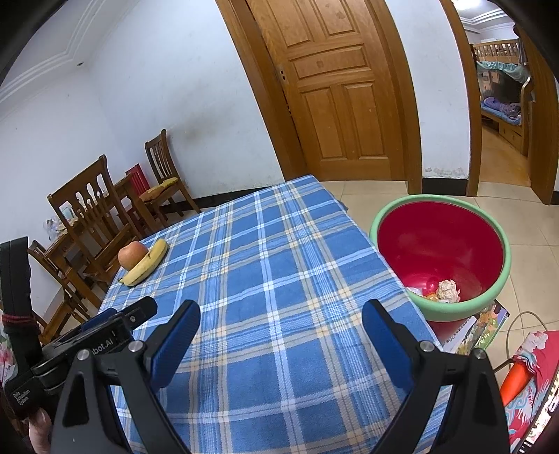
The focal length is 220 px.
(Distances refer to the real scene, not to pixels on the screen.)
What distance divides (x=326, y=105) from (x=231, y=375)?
1580 mm

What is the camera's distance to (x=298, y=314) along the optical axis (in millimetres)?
225

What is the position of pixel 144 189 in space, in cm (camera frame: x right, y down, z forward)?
(-151.5, -60.1, 198.7)

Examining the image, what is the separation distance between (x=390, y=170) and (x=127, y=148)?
2.682 metres

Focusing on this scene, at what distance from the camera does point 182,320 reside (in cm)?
9.2

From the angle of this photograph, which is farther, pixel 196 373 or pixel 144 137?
pixel 144 137

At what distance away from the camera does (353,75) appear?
102.0 cm

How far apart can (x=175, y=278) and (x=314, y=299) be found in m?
0.252

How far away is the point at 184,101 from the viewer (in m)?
1.319

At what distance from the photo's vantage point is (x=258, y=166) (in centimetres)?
155.2

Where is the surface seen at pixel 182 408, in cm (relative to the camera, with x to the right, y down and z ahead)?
(-10.5, 17.8, 16.1)

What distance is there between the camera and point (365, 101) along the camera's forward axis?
111.2cm

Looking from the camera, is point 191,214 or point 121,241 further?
point 191,214

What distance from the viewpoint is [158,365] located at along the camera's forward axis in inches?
2.49

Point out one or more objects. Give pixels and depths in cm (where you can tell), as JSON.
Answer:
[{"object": "blue checked cloth", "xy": [280, 297], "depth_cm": 25.1}, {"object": "red basin", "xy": [489, 279]}, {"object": "book", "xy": [482, 328]}, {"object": "tiled floor", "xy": [535, 224]}]

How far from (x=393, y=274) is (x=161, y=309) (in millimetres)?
335

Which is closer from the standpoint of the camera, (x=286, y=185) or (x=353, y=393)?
(x=353, y=393)

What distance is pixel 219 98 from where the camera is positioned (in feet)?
4.054
